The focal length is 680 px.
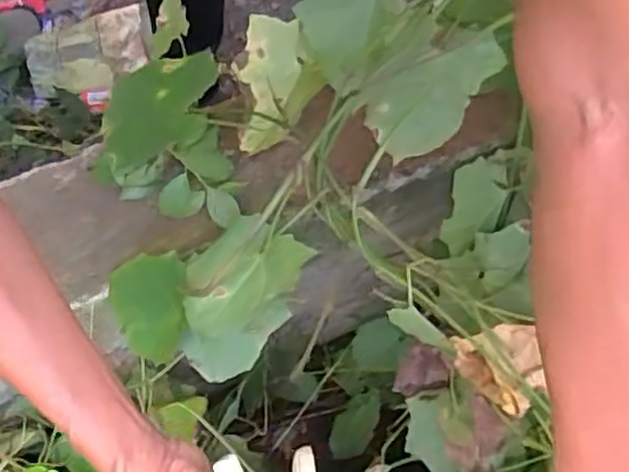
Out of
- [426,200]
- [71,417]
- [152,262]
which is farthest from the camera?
[426,200]

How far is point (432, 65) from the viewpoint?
1.819 ft

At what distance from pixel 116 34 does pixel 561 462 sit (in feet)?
3.264

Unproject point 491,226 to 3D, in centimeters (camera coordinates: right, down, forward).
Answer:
(14.9, -0.5, 63.3)

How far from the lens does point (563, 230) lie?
0.258m

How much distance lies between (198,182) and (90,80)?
0.478 metres

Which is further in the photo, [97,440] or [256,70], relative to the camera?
[256,70]

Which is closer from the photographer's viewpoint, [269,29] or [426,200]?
[269,29]

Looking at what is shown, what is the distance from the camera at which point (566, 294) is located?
0.256m

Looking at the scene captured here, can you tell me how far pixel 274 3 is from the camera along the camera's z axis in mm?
1173

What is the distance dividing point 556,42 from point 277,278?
13.89 inches

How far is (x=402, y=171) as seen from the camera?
736 mm

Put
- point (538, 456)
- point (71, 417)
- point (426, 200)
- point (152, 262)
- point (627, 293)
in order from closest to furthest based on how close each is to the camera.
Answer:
1. point (627, 293)
2. point (71, 417)
3. point (538, 456)
4. point (152, 262)
5. point (426, 200)

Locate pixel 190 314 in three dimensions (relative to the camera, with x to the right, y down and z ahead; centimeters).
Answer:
(-10.2, 6.4, 55.1)

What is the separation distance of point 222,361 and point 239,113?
24.8cm

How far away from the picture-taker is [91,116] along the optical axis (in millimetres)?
1017

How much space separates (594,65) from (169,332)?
1.380ft

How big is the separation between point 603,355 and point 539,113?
0.286 feet

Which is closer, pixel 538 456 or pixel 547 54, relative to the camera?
pixel 547 54

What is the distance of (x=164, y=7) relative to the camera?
2.021 ft

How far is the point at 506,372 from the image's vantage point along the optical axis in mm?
454

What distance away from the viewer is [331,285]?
35.74 inches

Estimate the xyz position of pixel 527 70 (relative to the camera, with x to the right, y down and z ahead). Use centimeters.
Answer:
(7.2, -5.6, 26.4)
